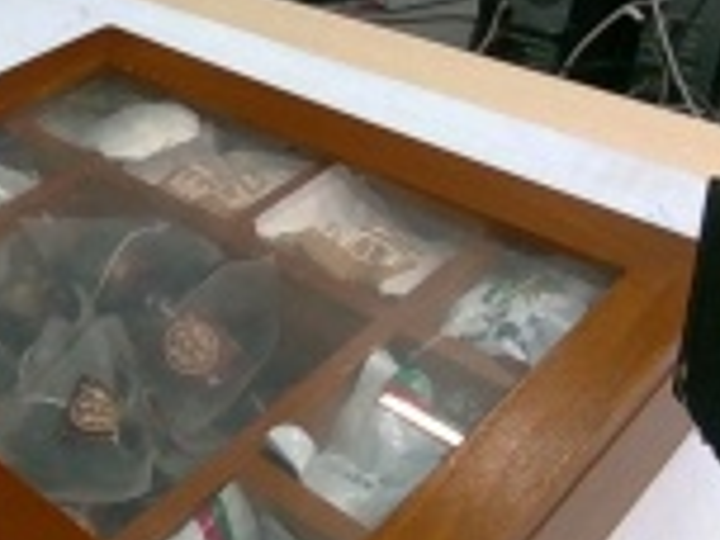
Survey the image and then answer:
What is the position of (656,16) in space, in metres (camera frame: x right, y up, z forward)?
(0.447, 0.388, 1.650)

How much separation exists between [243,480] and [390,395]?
0.150ft

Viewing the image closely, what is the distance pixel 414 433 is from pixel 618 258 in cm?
8.2

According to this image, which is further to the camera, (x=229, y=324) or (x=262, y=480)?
(x=229, y=324)

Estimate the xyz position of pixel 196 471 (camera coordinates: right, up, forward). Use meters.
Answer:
(-0.038, -0.047, 0.235)

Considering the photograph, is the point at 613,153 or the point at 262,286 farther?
the point at 613,153

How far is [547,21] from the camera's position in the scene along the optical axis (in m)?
1.639

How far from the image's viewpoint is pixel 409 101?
495 millimetres

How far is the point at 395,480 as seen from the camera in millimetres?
241

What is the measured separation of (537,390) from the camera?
24.9cm

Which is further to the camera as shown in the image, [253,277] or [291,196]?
[291,196]

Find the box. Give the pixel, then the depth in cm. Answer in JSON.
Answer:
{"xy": [196, 376], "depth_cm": 26.2}

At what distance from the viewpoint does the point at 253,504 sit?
23.0 centimetres

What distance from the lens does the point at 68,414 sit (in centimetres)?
24.8

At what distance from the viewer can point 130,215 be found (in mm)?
318

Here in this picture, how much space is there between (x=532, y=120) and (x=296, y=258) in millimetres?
218

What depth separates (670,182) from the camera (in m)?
0.441

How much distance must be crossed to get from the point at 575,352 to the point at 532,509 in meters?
0.050
